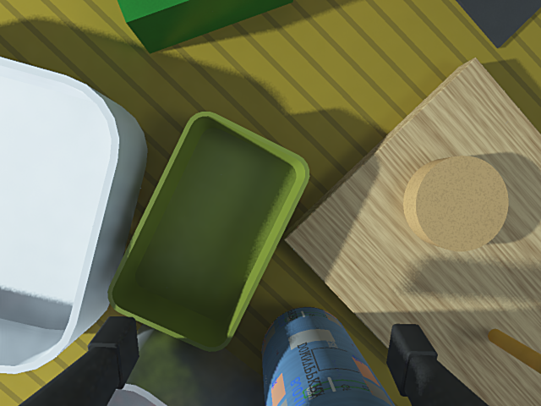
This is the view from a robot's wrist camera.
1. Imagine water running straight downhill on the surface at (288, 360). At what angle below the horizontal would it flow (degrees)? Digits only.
90
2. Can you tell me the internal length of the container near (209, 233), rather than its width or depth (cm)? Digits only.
10
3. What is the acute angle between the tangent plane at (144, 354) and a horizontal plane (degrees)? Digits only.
90
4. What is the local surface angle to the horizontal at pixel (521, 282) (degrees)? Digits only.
0
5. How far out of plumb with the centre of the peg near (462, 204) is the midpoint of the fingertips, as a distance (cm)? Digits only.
12
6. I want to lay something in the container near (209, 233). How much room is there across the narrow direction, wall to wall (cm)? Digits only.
6
